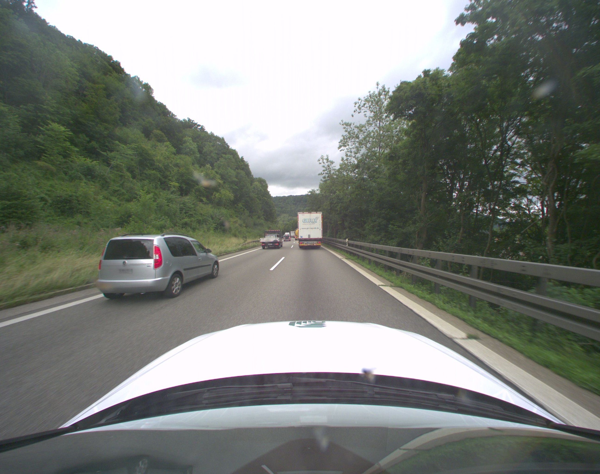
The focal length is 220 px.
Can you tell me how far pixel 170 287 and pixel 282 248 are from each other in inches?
749

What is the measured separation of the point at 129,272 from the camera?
427 cm

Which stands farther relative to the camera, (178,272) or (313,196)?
(313,196)

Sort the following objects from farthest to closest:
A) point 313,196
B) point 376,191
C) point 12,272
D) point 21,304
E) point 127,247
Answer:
point 313,196
point 376,191
point 12,272
point 21,304
point 127,247

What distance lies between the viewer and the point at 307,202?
70.2m

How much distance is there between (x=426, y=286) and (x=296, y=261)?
7.63 m

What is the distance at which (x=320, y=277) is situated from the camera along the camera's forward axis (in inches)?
322

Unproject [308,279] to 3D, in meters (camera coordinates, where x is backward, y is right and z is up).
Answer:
(-7.60, 0.14, -1.48)

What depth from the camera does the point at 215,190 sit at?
6649 cm

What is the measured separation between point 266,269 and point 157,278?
548cm

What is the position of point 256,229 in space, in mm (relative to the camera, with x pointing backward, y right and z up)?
(-62657, -13218, 1621)

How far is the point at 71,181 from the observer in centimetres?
3347

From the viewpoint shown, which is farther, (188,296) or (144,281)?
(188,296)

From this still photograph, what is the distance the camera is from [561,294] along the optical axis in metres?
4.48

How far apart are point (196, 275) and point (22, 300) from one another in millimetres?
3752

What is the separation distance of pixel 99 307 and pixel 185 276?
7.23ft

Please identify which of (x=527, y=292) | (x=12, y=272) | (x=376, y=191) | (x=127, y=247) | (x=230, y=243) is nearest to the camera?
(x=527, y=292)

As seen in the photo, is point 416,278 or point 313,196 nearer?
point 416,278

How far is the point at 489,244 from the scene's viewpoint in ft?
42.6

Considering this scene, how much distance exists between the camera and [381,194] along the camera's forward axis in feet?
64.1

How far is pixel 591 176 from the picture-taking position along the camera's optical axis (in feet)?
23.6

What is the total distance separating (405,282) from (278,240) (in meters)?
18.4

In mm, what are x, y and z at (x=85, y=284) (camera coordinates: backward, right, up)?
(-3976, -3878, -845)
